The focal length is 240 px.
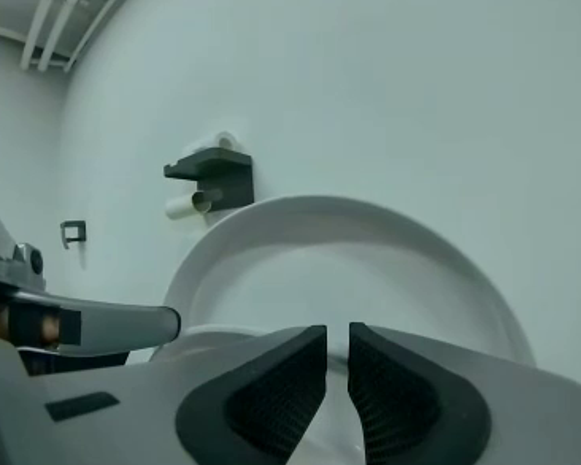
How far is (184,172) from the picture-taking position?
458 mm

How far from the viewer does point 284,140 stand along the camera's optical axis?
0.420m

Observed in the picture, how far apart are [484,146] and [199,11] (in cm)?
85.0

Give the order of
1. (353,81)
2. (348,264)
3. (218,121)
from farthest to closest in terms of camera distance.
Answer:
(218,121) → (353,81) → (348,264)

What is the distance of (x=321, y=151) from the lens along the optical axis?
384 millimetres

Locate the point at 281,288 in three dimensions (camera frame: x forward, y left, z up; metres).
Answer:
(0.212, 0.008, -0.049)

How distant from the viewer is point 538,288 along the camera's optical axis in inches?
8.90

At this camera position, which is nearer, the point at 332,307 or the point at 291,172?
the point at 332,307

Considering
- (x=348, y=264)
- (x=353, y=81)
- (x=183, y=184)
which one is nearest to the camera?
(x=348, y=264)

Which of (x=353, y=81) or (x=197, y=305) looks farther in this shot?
(x=353, y=81)

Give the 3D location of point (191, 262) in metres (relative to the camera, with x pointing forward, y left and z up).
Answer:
(0.233, 0.096, -0.030)

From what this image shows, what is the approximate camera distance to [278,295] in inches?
8.39

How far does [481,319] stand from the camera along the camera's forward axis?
0.120 metres

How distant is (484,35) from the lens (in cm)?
22.3

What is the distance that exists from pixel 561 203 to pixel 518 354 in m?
0.278

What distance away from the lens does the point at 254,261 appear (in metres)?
0.228

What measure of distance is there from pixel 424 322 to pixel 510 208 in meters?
0.243

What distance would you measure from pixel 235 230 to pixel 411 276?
15.3 centimetres

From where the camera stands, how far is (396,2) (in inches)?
11.35

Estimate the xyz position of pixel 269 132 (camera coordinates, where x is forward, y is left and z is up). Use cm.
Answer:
(43.8, 4.5, 18.8)

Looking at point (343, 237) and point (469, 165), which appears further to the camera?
point (469, 165)

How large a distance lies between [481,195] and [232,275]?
0.329m

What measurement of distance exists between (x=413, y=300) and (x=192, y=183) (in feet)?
1.781
